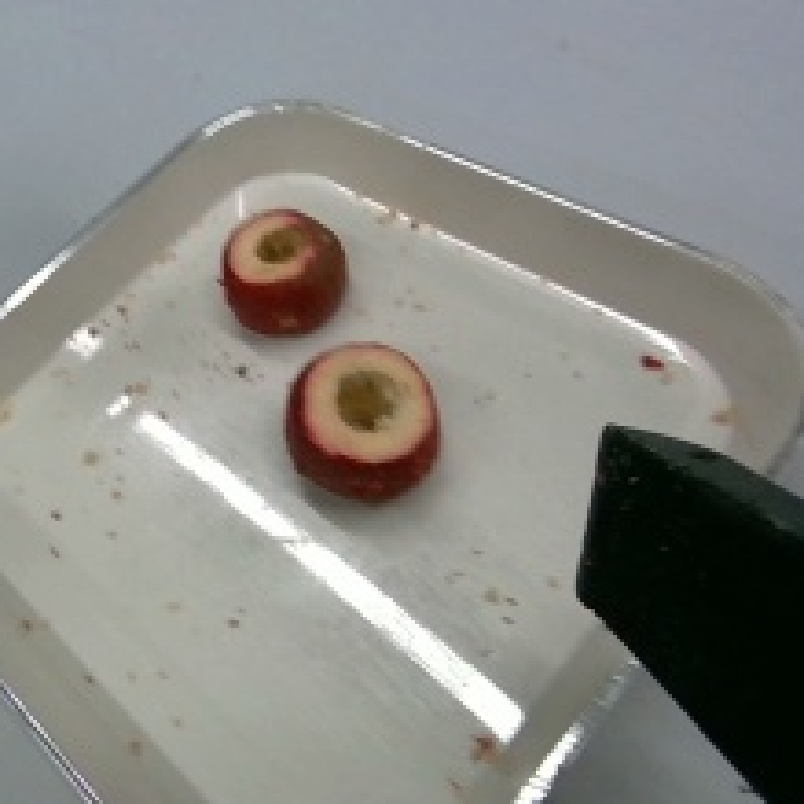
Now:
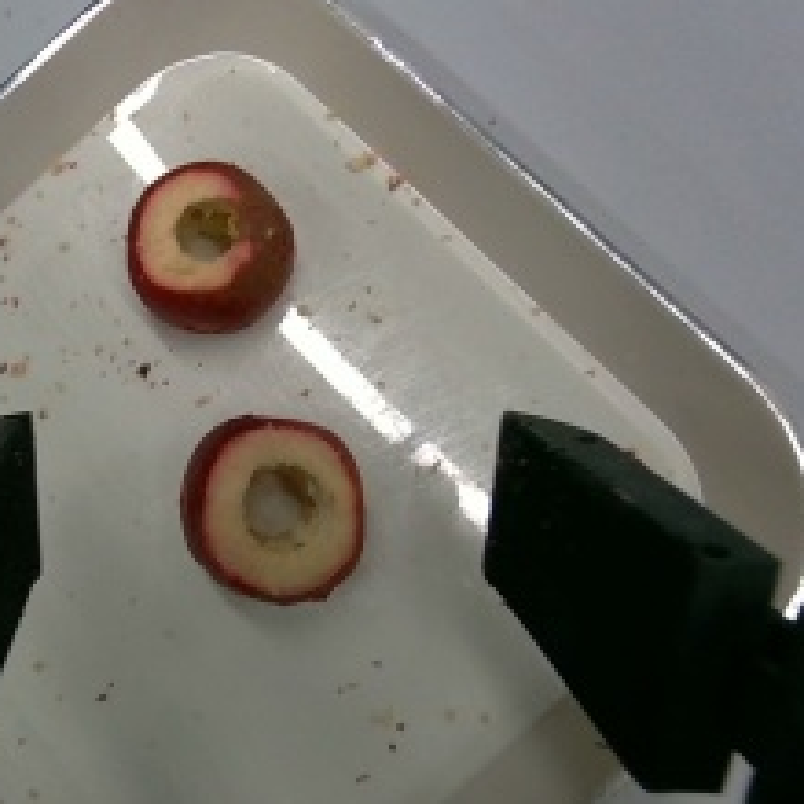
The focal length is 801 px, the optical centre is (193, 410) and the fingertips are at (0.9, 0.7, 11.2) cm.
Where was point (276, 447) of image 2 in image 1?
[355, 359]
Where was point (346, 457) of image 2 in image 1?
[412, 364]
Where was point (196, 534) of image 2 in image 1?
[300, 431]
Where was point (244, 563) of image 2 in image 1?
[342, 439]
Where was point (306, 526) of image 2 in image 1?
[389, 417]
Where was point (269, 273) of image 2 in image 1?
[331, 268]
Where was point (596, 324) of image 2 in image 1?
[591, 274]
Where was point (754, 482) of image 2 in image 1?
[751, 345]
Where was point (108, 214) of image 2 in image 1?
[204, 278]
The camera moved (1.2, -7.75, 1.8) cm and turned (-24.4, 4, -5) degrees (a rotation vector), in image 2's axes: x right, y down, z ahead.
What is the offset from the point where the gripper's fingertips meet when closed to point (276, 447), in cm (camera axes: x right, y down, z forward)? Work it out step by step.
Match in image 1: (355, 359)
Lens distortion: small
Corrected for the turn = (355, 359) rotated by (24.4, -4, 5) degrees = (334, 1)
Shift in y = 1 - 447 = -446 px
Pixels from centre = 1 - 410 = -409 px
Depth = (focal length × move down - pixels from centre × move ahead) / shift = (801 × (-7.75) - (-409) × 1.8) / (-446) = (-6207.75 - (-736.2)) / (-446) = -5471.55 / (-446) = 12.3 cm
Right of the camera = (x - centre x) × depth / focal length = (276 - 193) × 12.3 / 801 = 1.3 cm
Down from the camera = (y - centre y) × depth / focal length = (447 - 410) × 12.3 / 801 = 0.6 cm
Offset = (right, down, depth) - fingertips = (1.3, 0.6, 12.3) - (0.9, 0.7, 11.2) = (0.4, -0.1, 1.1) cm
Between the fingers? maybe
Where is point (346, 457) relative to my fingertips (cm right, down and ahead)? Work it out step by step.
Match in image 1: (412, 364)
Lens distortion: small
Corrected for the turn = (412, 364) rotated by (24.4, -4, 5) degrees = (394, 15)
Shift in y = 15 - 457 = -442 px
Pixels from centre = 15 - 410 = -395 px
Depth = (focal length × move down - pixels from centre × move ahead) / shift = (801 × (-7.75) - (-395) × 1.8) / (-442) = (-6207.75 - (-711)) / (-442) = -5496.75 / (-442) = 12.4 cm
Right of the camera = (x - centre x) × depth / focal length = (346 - 193) × 12.4 / 801 = 2.4 cm
Down from the camera = (y - centre y) × depth / focal length = (457 - 410) × 12.4 / 801 = 0.7 cm
Offset = (right, down, depth) - fingertips = (2.4, 0.7, 12.4) - (0.9, 0.7, 11.2) = (1.5, 0.0, 1.2) cm
Between the fingers? maybe
